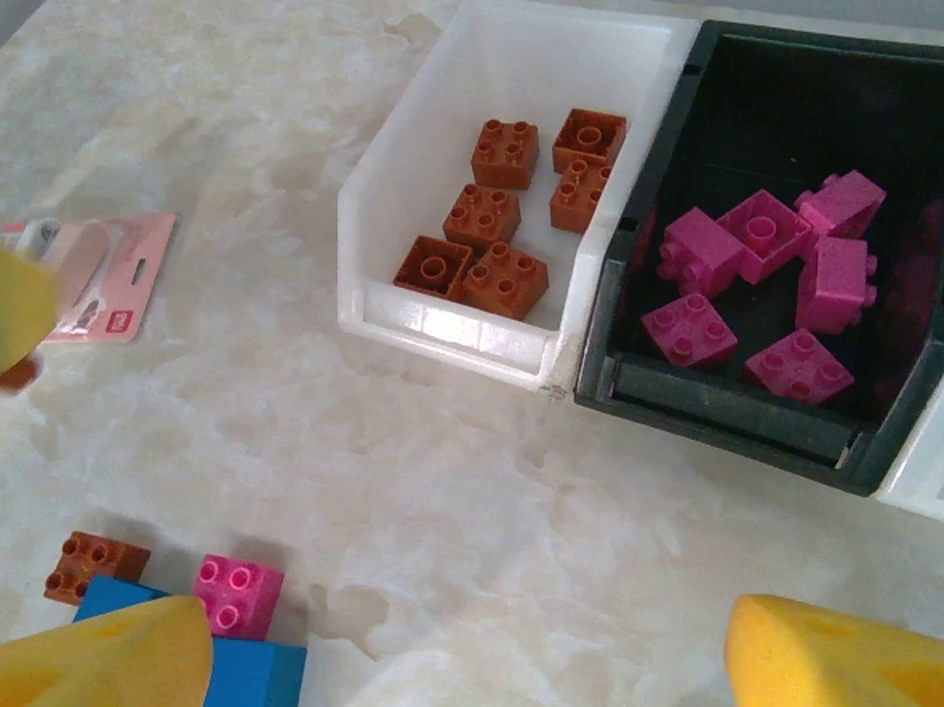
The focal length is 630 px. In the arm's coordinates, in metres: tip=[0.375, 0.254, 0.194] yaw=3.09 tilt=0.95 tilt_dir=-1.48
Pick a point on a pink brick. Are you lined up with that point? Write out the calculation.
Pink brick: pixel (239, 592)
Where the gripper would land, going straight down: (555, 687)
Error right in the picture ≈ -0.131 m
Error up in the picture ≈ 0.038 m
Picture right, in the arm's axes = (cos(yaw), sin(yaw)) = (cos(3.09), sin(3.09)) = (-0.999, 0.052)
Picture up, in the arm's axes = (-sin(yaw), cos(yaw)) = (-0.052, -0.999)
Move = error right × picture right + error up × picture up = -0.131 × (-0.999, 0.052) + 0.038 × (-0.052, -0.999) = (0.129, -0.045) m
New position = tip + move = (0.375, 0.254) + (0.129, -0.045) = (0.504, 0.209) m
Distance to move = √(0.129² + (-0.045)²) = 0.137 m
Lined up (within 0.02 m)? 0.137 ≥ 0.02, so no
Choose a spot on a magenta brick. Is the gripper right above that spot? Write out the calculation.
Magenta brick: pixel (797, 368)
Where the gripper would land, going straight down: (555, 687)
Error right in the picture ≈ 0.114 m
Error up in the picture ≈ 0.120 m
Picture right, in the arm's axes = (cos(yaw), sin(yaw)) = (cos(3.09), sin(3.09)) = (-0.999, 0.052)
Picture up, in the arm's axes = (-sin(yaw), cos(yaw)) = (-0.052, -0.999)
Move = error right × picture right + error up × picture up = 0.114 × (-0.999, 0.052) + 0.120 × (-0.052, -0.999) = (-0.120, -0.114) m
New position = tip + move = (0.375, 0.254) + (-0.120, -0.114) = (0.255, 0.140) m
Distance to move = √((-0.120)² + (-0.114)²) = 0.166 m
Lined up (within 0.02 m)? 0.166 ≥ 0.02, so no
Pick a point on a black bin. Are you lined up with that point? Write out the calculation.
Black bin: pixel (776, 111)
Where the gripper would land, going straight down: (555, 687)
Error right in the picture ≈ 0.128 m
Error up in the picture ≈ 0.246 m
Picture right, in the arm's axes = (cos(yaw), sin(yaw)) = (cos(3.09), sin(3.09)) = (-0.999, 0.052)
Picture up, in the arm's axes = (-sin(yaw), cos(yaw)) = (-0.052, -0.999)
Move = error right × picture right + error up × picture up = 0.128 × (-0.999, 0.052) + 0.246 × (-0.052, -0.999) = (-0.141, -0.239) m
New position = tip + move = (0.375, 0.254) + (-0.141, -0.239) = (0.234, 0.015) m
Distance to move = √((-0.141)² + (-0.239)²) = 0.277 m
Lined up (within 0.02 m)? 0.277 ≥ 0.02, so no
